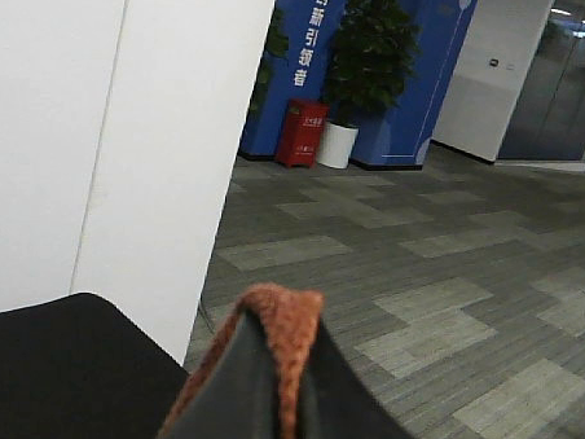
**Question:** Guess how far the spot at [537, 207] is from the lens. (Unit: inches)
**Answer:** 233.5 inches

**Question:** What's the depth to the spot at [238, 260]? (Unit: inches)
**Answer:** 128.3 inches

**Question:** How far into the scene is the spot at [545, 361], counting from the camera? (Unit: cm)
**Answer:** 312.8 centimetres

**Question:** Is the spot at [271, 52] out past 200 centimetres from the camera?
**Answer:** yes

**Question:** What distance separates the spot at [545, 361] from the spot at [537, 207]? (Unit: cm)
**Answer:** 309.1 centimetres

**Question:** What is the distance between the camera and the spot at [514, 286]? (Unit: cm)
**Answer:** 396.5 centimetres

